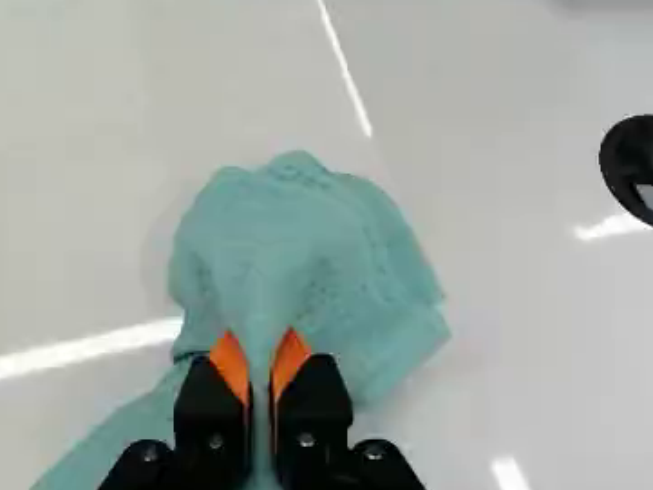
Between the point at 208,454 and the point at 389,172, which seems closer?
the point at 208,454

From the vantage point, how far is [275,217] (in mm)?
177

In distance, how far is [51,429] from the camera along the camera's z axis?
21.8 centimetres

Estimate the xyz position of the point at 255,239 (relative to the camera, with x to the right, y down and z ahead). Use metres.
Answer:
(-0.028, -0.002, 0.167)

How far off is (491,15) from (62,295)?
1.242 feet

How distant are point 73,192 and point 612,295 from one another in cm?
35.2

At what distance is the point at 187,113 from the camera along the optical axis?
11.99 inches

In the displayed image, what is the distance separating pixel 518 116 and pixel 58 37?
13.78 inches

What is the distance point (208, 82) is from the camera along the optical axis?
0.32 m

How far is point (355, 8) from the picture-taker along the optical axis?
0.36m

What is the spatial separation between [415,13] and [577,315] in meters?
0.25

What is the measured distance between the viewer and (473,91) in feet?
1.12

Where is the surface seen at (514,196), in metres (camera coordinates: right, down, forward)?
(0.122, -0.032, 0.312)

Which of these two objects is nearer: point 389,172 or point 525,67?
point 389,172

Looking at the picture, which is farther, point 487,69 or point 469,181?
point 487,69

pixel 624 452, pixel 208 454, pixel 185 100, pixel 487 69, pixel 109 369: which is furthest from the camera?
pixel 487 69

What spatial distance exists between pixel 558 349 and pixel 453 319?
0.205 ft

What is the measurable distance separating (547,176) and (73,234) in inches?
12.58

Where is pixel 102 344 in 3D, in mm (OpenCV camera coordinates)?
(-135, 60, 239)

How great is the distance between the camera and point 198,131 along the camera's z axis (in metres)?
0.30

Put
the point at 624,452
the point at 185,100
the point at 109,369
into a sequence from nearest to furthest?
the point at 109,369 < the point at 624,452 < the point at 185,100

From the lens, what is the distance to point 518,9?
1.229ft

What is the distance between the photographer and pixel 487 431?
25.4 cm
